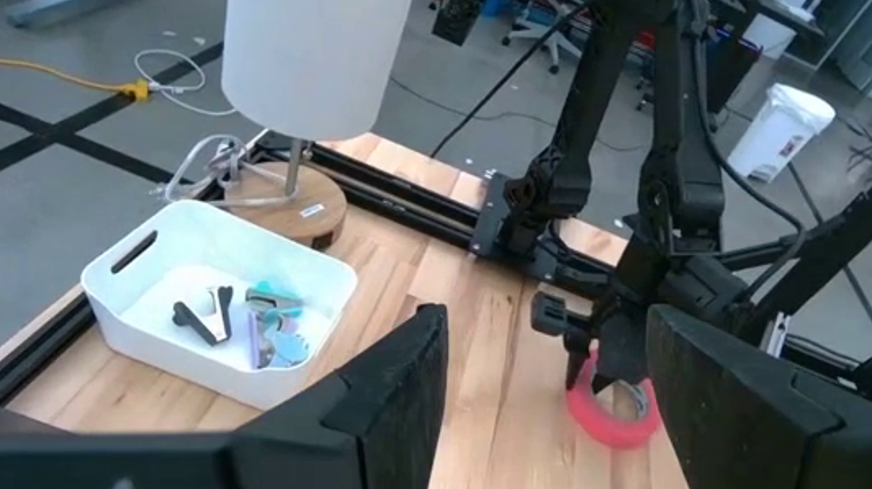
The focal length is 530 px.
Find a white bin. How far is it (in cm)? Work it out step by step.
Location: (195, 251)
Endpoints: (178, 375), (243, 222)
Span in the image = √((243 − 178)² + (375 − 222)²) = 166 px
Real span ≈ 15.4 cm
Depth = focal length × real span ÷ span in the image = 530 × 15.4 ÷ 166 = 49.2 cm
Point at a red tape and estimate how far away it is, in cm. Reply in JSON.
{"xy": [617, 432], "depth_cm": 57.9}
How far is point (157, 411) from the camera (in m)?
0.444
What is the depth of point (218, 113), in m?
2.142
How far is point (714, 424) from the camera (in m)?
0.080
